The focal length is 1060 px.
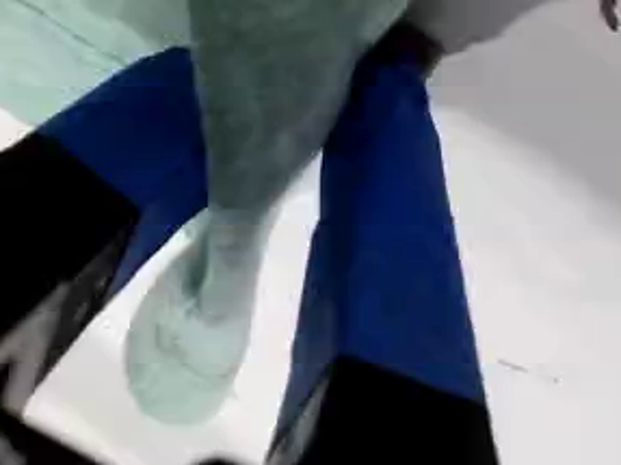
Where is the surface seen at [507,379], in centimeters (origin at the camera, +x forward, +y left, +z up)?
(20.0, -3.7, -2.7)

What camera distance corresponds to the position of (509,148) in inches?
6.47

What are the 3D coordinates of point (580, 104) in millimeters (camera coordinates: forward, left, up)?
(155, -40, 19)

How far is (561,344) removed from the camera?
0.189 m

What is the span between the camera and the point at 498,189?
0.560 ft

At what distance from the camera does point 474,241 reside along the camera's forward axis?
0.180 meters

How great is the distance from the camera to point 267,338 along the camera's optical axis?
218mm

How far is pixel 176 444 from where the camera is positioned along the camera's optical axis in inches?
10.06

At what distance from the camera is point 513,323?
19.0cm

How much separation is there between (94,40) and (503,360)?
93 millimetres

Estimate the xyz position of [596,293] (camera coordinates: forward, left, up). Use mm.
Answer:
(178, -48, -10)

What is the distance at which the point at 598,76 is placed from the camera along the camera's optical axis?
150 millimetres

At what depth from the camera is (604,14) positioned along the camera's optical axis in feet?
0.470
